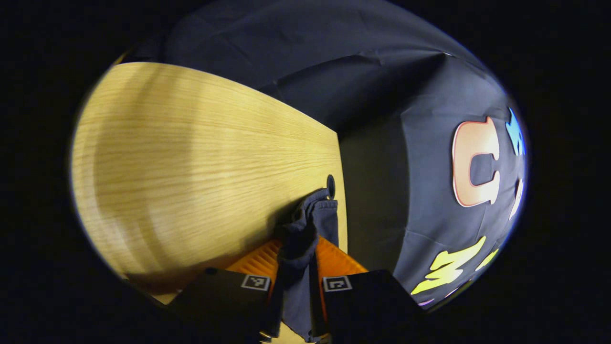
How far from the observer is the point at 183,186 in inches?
2.53

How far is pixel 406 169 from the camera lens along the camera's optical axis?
0.324 m

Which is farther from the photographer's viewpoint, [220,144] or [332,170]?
[332,170]

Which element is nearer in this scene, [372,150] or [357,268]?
[357,268]

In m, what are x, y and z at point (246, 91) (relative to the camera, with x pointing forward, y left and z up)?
(0.113, 0.053, 0.087)

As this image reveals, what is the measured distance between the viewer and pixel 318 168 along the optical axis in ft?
0.854

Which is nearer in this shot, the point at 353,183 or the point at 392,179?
the point at 392,179

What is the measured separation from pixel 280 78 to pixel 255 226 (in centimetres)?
45.3

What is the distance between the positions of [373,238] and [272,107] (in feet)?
1.517

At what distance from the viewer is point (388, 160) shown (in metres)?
0.353

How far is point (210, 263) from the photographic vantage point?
0.068 metres

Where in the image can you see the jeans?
[305, 234]

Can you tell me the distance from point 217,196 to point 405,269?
0.590m

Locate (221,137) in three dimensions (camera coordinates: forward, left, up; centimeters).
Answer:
(9.2, 5.7, 3.0)

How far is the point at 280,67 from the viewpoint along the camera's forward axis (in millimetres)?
323

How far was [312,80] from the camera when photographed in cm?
37.7

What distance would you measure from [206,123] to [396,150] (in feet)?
1.290

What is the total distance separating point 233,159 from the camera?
0.100 m
